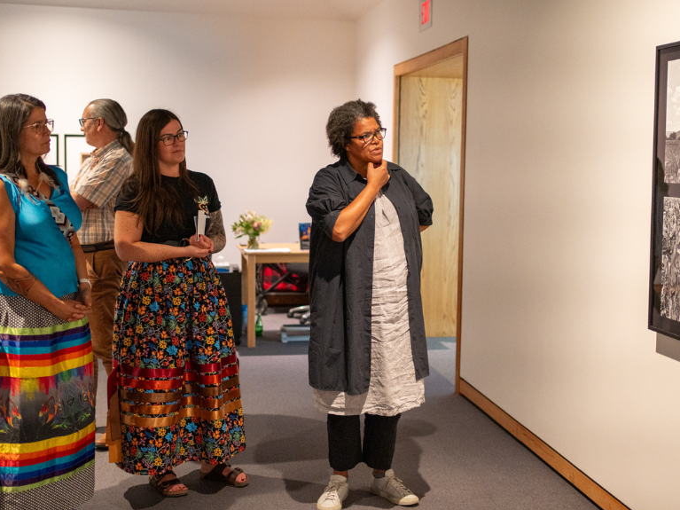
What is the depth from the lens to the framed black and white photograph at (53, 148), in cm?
702.3
